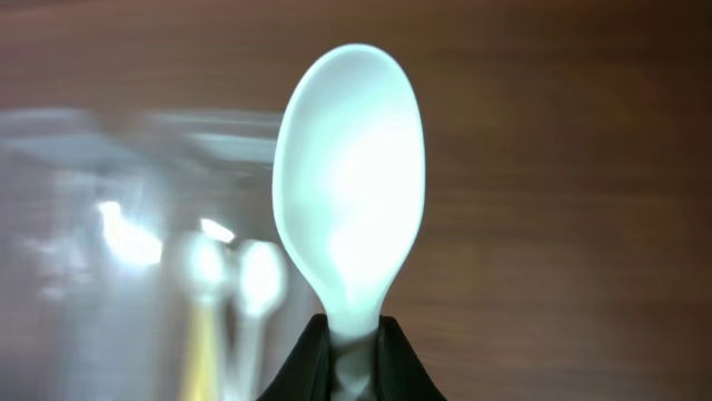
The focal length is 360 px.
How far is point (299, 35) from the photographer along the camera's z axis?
0.352m

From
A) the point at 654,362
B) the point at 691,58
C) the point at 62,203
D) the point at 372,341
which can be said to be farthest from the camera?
the point at 62,203

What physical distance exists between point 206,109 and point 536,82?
30.8cm

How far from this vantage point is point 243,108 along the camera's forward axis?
0.346 metres

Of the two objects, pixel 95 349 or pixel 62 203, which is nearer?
pixel 95 349

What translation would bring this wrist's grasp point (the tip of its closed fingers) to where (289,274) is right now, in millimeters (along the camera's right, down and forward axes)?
(-55, 31, 220)

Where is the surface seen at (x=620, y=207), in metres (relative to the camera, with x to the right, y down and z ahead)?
(0.219, 0.007, 0.292)

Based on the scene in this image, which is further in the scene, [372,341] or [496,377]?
[496,377]

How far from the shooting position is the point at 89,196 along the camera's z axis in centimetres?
35.0

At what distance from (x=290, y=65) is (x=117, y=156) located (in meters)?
0.193

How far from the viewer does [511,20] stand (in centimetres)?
33.0

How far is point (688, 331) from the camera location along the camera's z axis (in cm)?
27.2

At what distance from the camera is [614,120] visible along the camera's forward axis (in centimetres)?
30.4

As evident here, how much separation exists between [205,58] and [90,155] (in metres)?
0.150

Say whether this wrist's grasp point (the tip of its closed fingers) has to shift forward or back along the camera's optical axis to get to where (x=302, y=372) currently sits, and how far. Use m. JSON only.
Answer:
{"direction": "back", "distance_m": 0.032}

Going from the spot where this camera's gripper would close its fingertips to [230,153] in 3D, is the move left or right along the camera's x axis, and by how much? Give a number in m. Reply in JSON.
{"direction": "left", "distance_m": 0.115}

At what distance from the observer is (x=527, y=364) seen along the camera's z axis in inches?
11.09

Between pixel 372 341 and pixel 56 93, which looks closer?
pixel 372 341

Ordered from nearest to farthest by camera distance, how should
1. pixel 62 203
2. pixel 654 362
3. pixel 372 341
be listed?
pixel 372 341 < pixel 654 362 < pixel 62 203

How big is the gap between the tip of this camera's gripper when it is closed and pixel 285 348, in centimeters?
23.6

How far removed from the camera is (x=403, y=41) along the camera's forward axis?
0.338 meters

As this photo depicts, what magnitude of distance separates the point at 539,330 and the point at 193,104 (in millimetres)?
370

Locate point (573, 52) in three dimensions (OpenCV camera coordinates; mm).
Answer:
(196, -130, 318)

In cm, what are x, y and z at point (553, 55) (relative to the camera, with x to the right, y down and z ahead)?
(17.9, -12.9, 32.0)

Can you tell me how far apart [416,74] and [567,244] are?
196 millimetres

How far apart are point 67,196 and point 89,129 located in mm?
70

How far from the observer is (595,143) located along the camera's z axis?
30.3 centimetres
